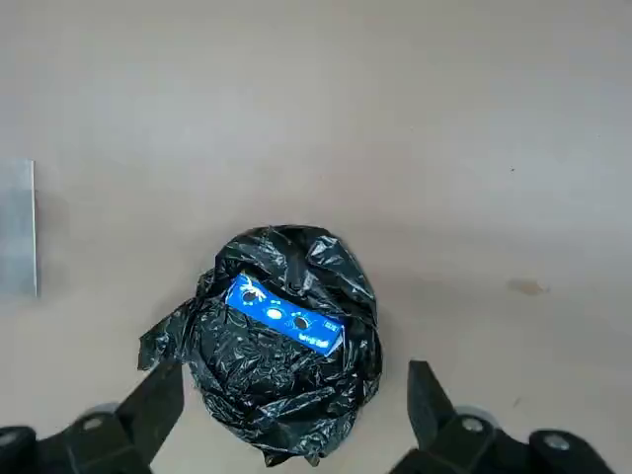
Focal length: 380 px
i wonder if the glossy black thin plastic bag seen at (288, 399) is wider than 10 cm yes
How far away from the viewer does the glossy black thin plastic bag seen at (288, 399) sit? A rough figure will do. Close to 25 in.
